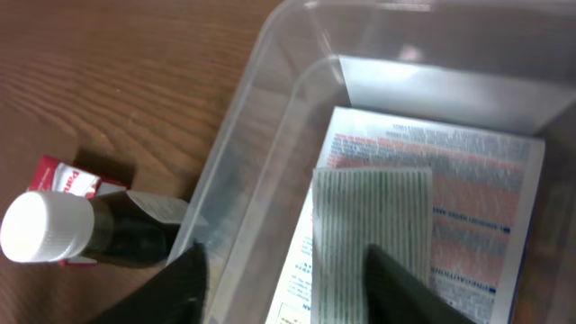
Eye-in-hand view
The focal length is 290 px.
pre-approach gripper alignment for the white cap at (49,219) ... Left 9.4 cm, then up 0.2 cm.
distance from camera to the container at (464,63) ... 10.5 cm.
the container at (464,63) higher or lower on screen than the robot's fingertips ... Higher.
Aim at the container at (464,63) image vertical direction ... Up.
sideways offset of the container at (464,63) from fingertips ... Right 6.5 cm.
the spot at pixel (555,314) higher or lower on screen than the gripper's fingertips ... Lower.
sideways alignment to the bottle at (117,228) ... Left 8.2 cm.
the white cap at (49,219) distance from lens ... 11.5 cm.
